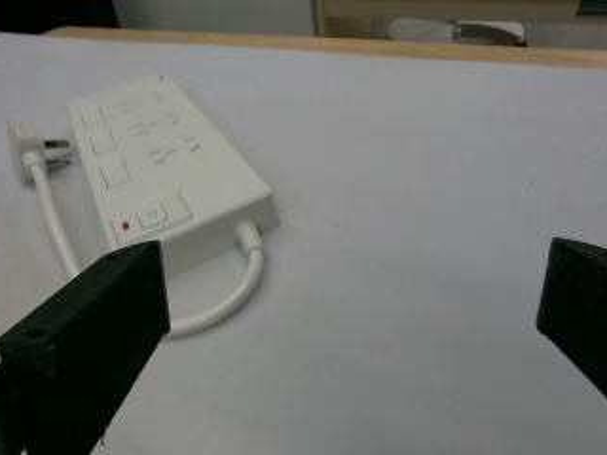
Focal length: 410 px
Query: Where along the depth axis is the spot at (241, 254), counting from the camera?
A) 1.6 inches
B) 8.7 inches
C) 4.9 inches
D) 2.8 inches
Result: B
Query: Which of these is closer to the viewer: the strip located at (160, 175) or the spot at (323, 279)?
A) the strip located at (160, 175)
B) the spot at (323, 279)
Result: B
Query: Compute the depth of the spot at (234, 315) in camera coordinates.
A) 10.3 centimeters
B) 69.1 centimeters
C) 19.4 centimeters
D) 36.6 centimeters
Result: C
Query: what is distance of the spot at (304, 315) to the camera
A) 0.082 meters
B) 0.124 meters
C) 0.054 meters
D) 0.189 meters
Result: D
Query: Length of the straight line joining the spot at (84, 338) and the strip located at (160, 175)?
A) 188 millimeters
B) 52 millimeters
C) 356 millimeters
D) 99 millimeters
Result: A
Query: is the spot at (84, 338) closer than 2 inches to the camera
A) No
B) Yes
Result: A
